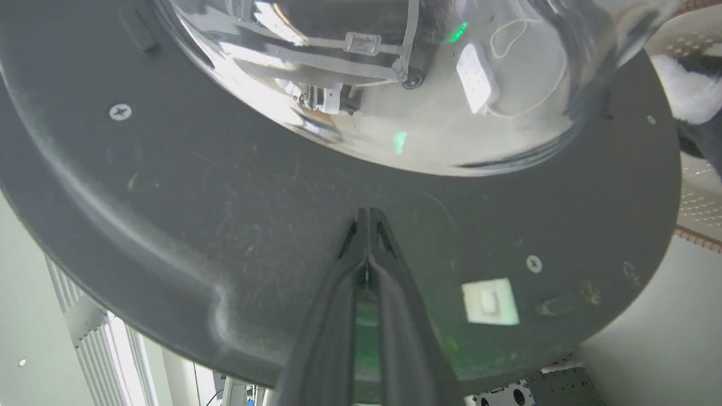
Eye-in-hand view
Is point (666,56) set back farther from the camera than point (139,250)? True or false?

true

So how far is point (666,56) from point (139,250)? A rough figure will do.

The straight-line distance between point (666,56) and point (139,250) is 50 cm.

